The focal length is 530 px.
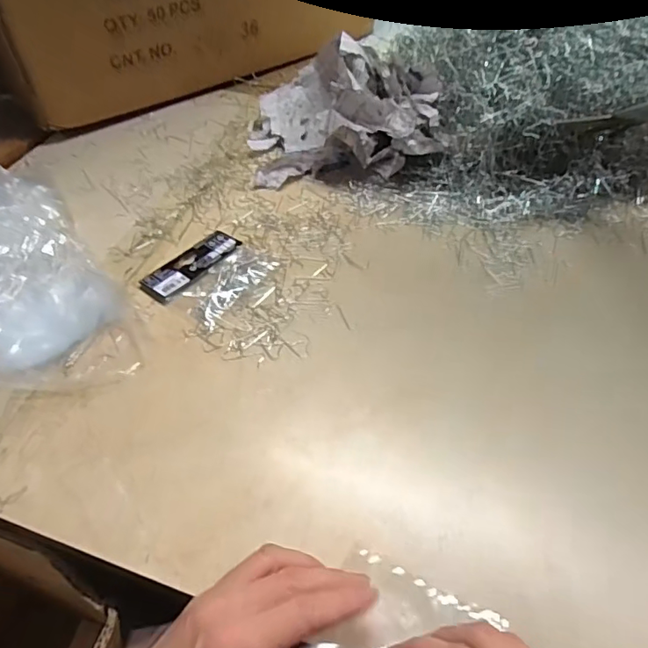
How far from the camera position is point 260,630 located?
0.836 ft

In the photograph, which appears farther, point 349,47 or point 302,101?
point 302,101

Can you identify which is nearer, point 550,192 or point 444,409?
point 444,409

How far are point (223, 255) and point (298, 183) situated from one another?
0.135m

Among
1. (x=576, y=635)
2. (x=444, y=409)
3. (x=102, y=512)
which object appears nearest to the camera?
(x=576, y=635)

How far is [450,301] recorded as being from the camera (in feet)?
1.532

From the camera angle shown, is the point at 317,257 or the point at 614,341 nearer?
the point at 614,341

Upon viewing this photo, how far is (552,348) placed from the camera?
437 millimetres

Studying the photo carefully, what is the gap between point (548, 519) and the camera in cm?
34.7

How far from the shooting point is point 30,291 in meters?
0.486

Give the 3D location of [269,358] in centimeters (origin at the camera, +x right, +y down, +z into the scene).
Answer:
(-4.5, 2.8, 43.4)

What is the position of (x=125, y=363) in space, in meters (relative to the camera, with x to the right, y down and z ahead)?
(-0.163, 0.033, 0.435)

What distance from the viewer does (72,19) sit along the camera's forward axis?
0.577m

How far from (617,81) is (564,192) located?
0.106 meters

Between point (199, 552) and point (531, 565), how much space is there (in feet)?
0.681

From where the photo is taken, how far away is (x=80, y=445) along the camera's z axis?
0.391 m

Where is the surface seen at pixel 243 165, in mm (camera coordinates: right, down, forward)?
(-94, -185, 620)

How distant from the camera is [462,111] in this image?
53.3cm

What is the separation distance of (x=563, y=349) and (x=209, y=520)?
1.002 feet

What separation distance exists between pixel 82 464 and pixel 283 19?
62.9 cm

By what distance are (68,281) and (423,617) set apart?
39.8 cm

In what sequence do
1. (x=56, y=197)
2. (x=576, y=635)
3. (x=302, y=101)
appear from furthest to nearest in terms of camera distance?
(x=302, y=101)
(x=56, y=197)
(x=576, y=635)

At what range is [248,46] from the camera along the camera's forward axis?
0.719 m
